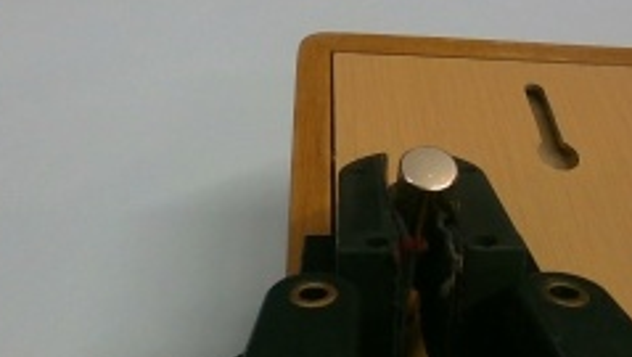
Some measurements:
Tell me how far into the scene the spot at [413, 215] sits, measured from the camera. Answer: Somewhere near 8.8 cm.
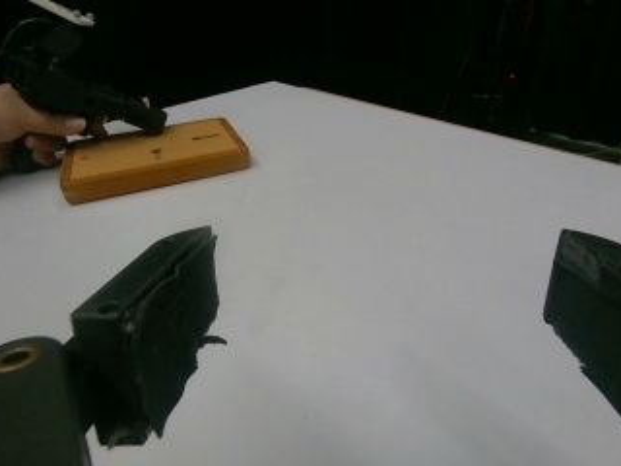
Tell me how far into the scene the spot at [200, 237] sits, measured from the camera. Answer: Somewhere near 9.2 cm.
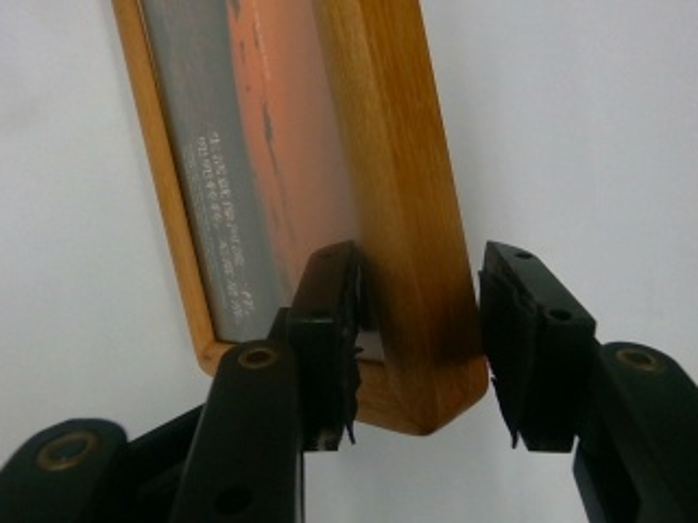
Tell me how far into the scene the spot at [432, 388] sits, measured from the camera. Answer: Somewhere near 8.7 cm.
